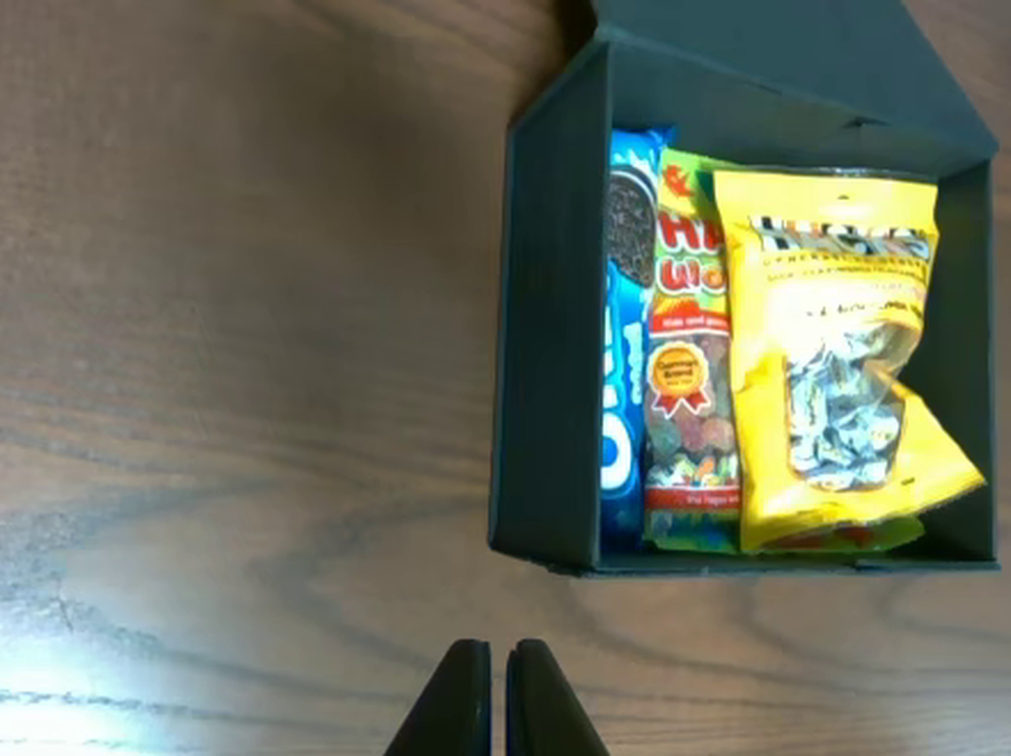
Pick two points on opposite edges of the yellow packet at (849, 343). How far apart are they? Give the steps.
Actual size ≈ 15.1 cm
Endpoints: (836, 176), (863, 523)
Size in the image = sqrt((863 - 836)^2 + (523 - 176)^2) = 348 px
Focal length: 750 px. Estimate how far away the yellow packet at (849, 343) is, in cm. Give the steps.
Distance = focal length * actual size / size in the image = 750 * 15.1 / 348 = 32.5 cm
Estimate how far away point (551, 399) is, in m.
0.271
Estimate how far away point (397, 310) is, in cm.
30.0
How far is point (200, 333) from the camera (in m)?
0.271
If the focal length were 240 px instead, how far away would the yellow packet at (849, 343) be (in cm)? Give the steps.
Distance = focal length * actual size / size in the image = 240 * 15.1 / 348 = 10.4 cm
